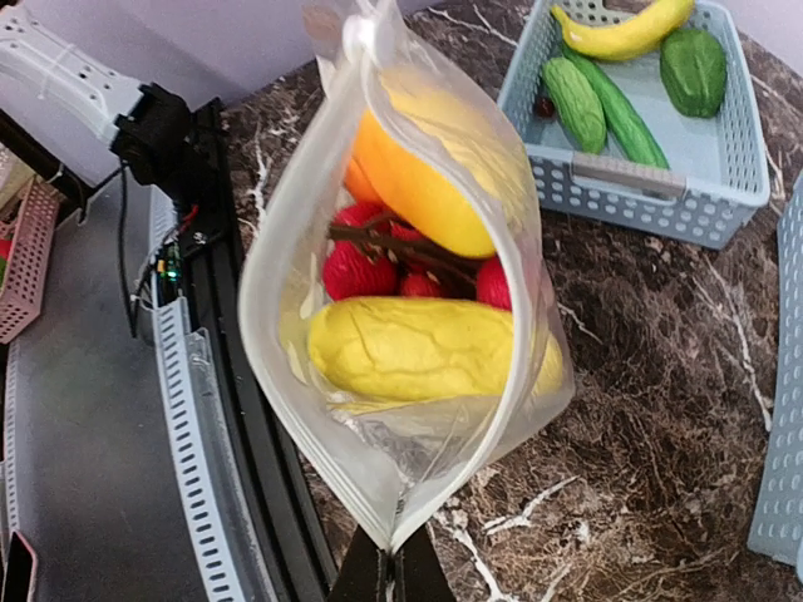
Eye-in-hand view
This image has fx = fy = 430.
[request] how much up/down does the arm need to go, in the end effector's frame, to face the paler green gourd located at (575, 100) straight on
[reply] 0.106 metres up
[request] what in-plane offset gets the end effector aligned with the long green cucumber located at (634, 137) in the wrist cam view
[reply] 0.210 metres right; 0.081 metres up
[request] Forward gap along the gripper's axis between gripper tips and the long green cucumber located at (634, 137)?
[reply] 0.282 metres
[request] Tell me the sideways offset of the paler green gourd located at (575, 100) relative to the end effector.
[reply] 0.164 metres right
